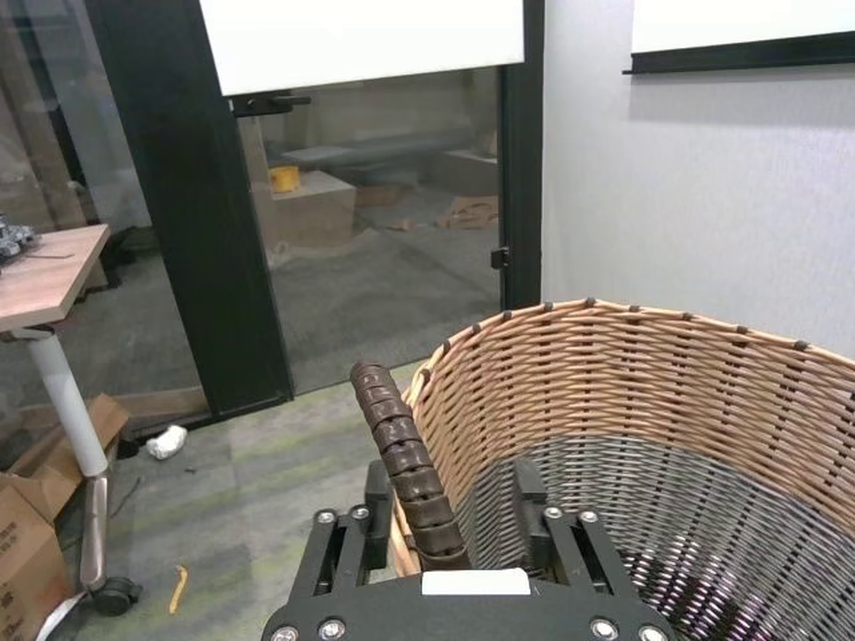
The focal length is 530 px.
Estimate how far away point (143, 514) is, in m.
1.389
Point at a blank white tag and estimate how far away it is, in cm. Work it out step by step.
Pixel: (461, 581)
Opposite edges: (422, 582), (528, 582)
Size in the image = 528 - 422 = 106 px
True size ≈ 2.2 cm
Depth = focal length * true size / size in the image = 530 * 2.2 / 106 = 11.0 cm
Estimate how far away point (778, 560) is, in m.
0.330
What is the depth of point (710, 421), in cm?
37.0
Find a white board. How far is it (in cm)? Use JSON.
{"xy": [271, 46], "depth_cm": 143.6}
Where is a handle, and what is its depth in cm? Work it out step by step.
Pixel: (402, 448)
Opposite edges: (389, 474), (430, 458)
Size in the image = sqrt((430 - 389)^2 + (474 - 458)^2) = 44 px
True size ≈ 1.1 cm
Depth = focal length * true size / size in the image = 530 * 1.1 / 44 = 13.2 cm
